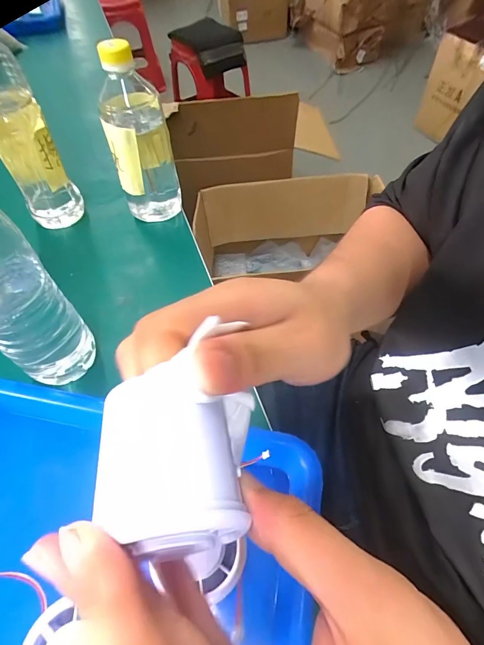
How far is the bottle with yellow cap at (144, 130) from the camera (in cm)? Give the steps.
Endpoints: (111, 38), (162, 222)
Actual size ≈ 21.7 cm
Apparent size = sqrt((162 - 111)^2 + (222 - 38)^2) = 191 px
Focal length ≈ 350 px
Distance from the camera = focal length * actual size / apparent size = 350 * 21.7 / 191 = 39.8 cm
